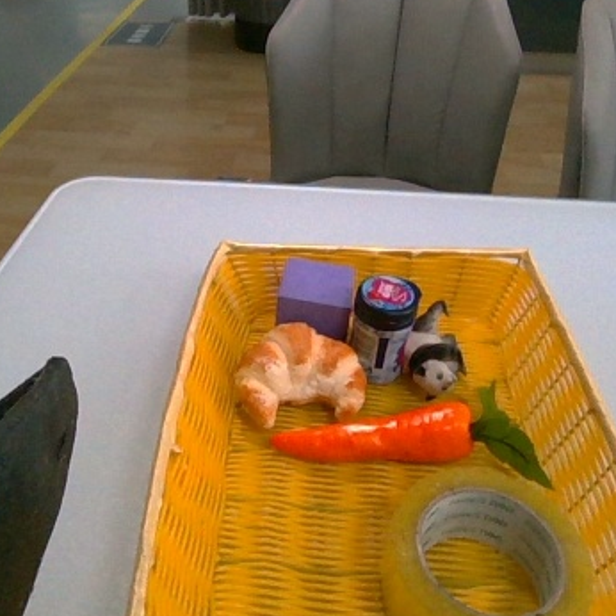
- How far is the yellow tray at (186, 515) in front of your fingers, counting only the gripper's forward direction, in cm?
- 19.6 centimeters
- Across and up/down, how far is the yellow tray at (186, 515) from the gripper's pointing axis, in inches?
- left by 2.7 inches, down by 10.7 inches
